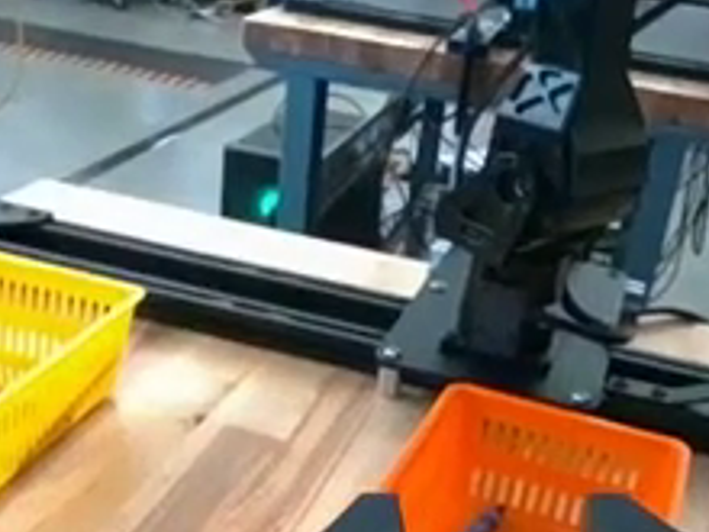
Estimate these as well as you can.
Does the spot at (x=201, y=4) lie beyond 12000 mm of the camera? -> No.
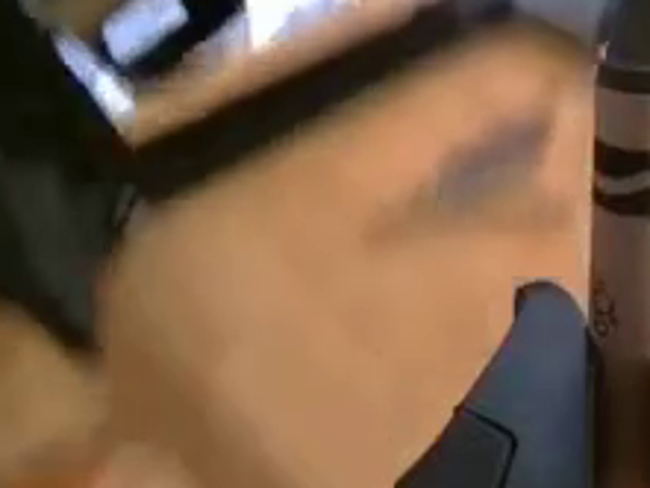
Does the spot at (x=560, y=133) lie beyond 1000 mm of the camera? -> No.
